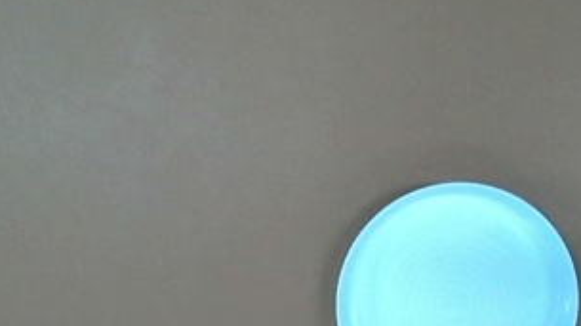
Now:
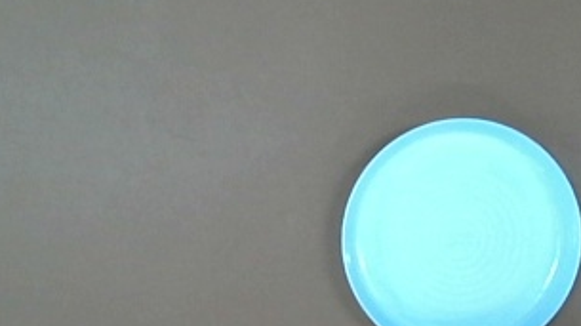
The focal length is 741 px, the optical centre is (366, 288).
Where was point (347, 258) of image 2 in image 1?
[341, 318]
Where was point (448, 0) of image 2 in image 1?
[447, 57]
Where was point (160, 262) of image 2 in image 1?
[150, 318]
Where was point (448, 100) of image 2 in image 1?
[445, 158]
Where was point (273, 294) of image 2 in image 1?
out of view
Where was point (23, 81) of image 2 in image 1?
[8, 132]
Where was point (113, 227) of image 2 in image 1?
[101, 283]
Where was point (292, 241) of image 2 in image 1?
[284, 299]
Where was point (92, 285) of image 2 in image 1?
out of view
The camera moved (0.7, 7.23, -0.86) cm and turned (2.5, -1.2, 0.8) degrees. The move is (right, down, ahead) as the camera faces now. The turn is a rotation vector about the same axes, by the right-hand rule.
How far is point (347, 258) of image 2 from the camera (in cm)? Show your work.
In image 1: (341, 318)
Lens distortion: small
Corrected for the turn = (341, 318) rotated by (-2.5, 1.2, -0.8) degrees = (357, 351)
Shift in y = 351 - 258 = 93 px
Pixels from centre = 351 - 288 = 63 px
Depth = (focal length * move down - pixels from centre * move ahead) / shift = (741 * 7.23 - 63 * (-0.86)) / 93 = (5357.43 - (-54.18)) / 93 = 5411.61 / 93 = 58.2 cm
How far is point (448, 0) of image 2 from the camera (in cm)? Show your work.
In image 1: (447, 57)
Lens distortion: small
Corrected for the turn = (447, 57) rotated by (-2.5, 1.2, -0.8) degrees = (459, 90)
Shift in y = 90 - 0 = 90 px
Pixels from centre = 90 - 288 = -198 px
Depth = (focal length * move down - pixels from centre * move ahead) / shift = (741 * 7.23 - (-198) * (-0.86)) / 90 = (5357.43 - 170.28) / 90 = 5187.15 / 90 = 57.6 cm
